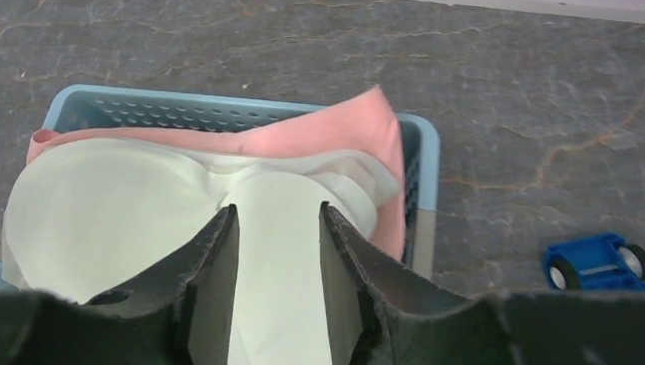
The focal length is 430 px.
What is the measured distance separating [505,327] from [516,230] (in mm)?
346

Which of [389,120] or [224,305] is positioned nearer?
[224,305]

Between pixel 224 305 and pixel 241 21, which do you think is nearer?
pixel 224 305

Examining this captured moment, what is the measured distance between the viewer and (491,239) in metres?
0.354

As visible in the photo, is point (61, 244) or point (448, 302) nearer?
point (448, 302)

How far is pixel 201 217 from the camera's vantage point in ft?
0.925

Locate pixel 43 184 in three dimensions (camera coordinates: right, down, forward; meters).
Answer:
(-0.193, 0.001, 0.283)

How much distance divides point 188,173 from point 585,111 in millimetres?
330

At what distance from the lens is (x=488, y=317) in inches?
1.56

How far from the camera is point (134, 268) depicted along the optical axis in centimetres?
27.6

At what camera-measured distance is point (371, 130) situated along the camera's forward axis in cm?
27.5

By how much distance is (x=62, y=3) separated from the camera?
1.535 ft

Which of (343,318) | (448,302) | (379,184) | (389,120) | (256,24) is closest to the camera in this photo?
(448,302)

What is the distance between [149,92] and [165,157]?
0.074 meters

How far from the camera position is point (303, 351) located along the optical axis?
0.237 m

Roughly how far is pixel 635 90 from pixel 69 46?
55.0 cm

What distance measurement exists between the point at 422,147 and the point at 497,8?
0.219m

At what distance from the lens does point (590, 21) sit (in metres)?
0.410

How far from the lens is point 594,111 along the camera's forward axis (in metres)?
0.381

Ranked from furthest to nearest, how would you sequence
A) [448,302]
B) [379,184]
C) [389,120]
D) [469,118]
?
[469,118], [389,120], [379,184], [448,302]

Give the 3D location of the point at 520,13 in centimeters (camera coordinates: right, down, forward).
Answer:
(18.5, -15.9, 41.8)

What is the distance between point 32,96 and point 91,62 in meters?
0.072

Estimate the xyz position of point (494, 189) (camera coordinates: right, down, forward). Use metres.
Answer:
(0.138, 0.005, 0.366)
